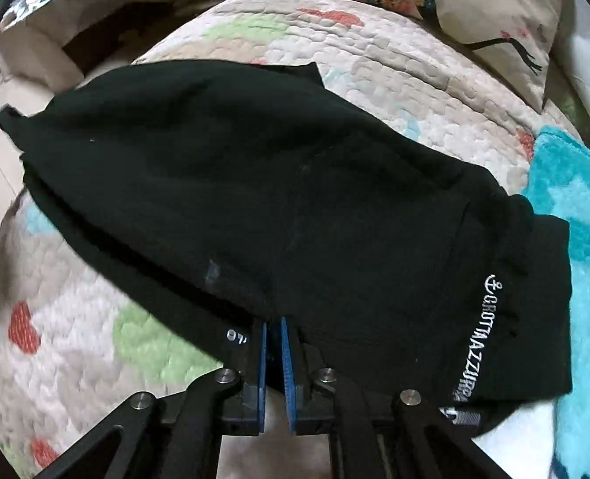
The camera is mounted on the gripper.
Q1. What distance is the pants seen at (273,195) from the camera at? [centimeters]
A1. 15.2

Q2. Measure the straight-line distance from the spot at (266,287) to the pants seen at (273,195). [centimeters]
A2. 5.2

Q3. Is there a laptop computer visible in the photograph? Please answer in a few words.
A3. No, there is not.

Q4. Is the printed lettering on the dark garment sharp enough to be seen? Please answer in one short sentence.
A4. Yes, the white lettering is clear enough to be seen.

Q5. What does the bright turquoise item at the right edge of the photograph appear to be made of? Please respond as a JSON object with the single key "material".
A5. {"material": "plush fabric"}

